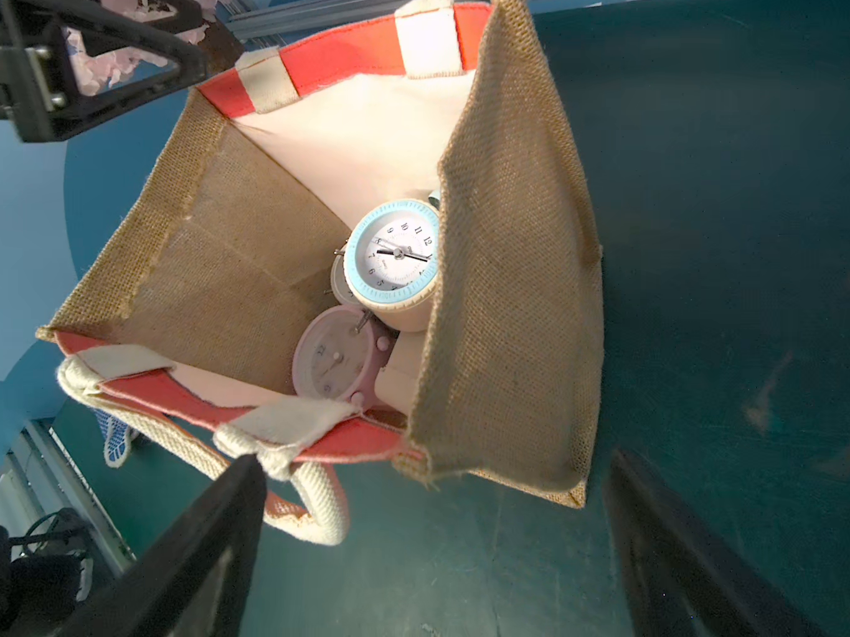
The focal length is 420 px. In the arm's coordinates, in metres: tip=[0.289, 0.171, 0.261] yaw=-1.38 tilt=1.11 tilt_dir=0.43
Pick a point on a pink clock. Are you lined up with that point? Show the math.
Pink clock: pixel (334, 363)
Where the gripper would land, going straight down: (588, 541)
Gap right in the image ≈ -0.165 m
Gap up in the image ≈ 0.112 m
Image right, in the arm's axes = (cos(yaw), sin(yaw)) = (cos(-1.38), sin(-1.38)) = (0.190, -0.982)
Image up, in the arm's axes = (-sin(yaw), cos(yaw)) = (0.982, 0.190)
Move = gap right × image right + gap up × image up = -0.165 × (0.190, -0.982) + 0.112 × (0.982, 0.190) = (0.079, 0.183) m
Target = tip + move = (0.289, 0.171) + (0.079, 0.183) = (0.368, 0.354) m
Distance to move = √(0.079² + 0.183²) = 0.199 m
Lined up (within 0.02 m)? 0.199 ≥ 0.02, so no
